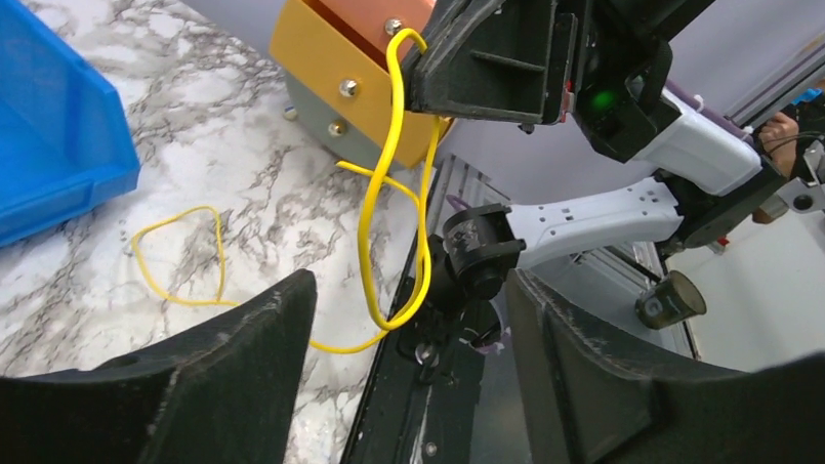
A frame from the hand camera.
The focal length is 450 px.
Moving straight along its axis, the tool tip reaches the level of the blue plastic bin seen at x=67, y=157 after 0.23m.
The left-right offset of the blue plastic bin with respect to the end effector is 0.33m left.
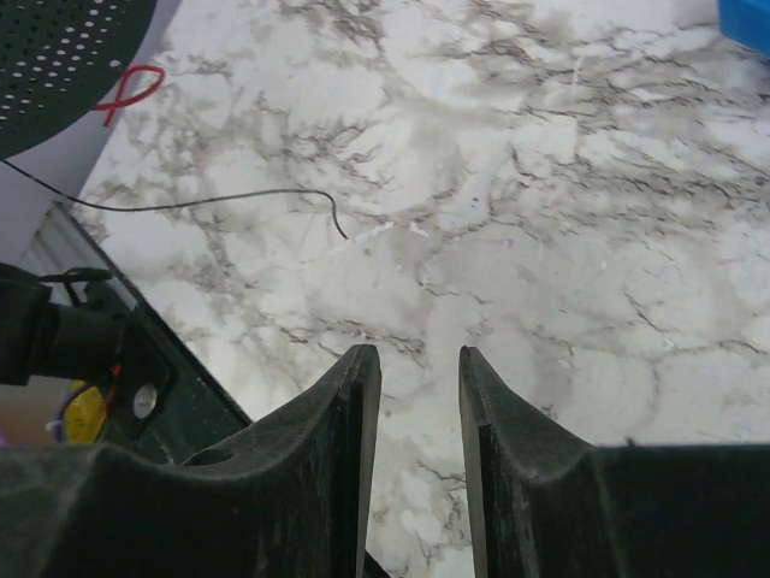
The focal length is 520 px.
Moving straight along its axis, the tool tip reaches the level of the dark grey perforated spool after 0.09m.
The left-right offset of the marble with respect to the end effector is 0.11m right.
